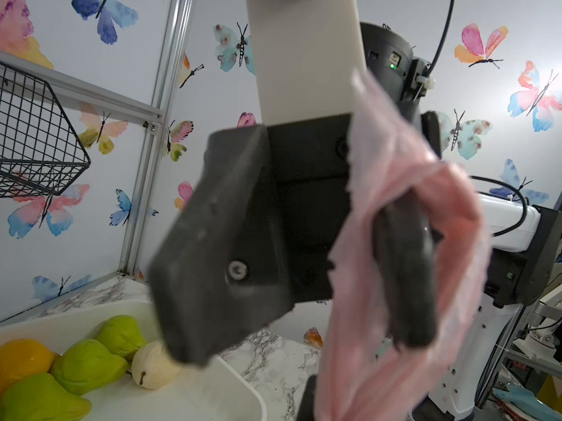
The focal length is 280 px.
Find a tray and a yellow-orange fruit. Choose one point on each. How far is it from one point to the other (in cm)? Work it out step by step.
Tray: at (246, 387), depth ≈ 43.2 cm
Yellow-orange fruit: at (12, 363), depth ≈ 34.9 cm
Gap across the image ≈ 28.6 cm
Depth gap = 43.2 − 34.9 = 8.3 cm
Distance = √(gap across the image² + depth gap²) = √(28.6² + 8.3²) = 29.8 cm
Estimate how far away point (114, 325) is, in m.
0.465
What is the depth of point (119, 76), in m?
0.566
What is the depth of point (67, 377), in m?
0.370
